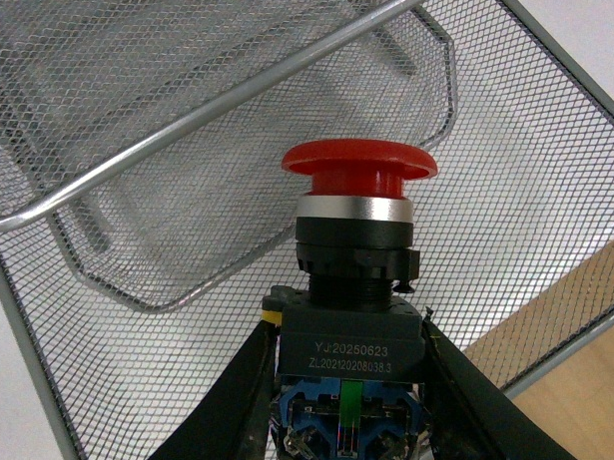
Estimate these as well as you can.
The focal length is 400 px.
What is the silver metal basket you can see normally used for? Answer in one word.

Storage

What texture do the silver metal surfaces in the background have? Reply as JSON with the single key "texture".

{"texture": "mesh"}

Give me the depth of the button near x=356, y=248.

8.6 cm

Work out how far the spot at pixel x=280, y=346 is from the camera's viewpoint.

8.4 cm

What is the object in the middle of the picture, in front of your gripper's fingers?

It is a push-button switch with a red mushroom-shaped top.

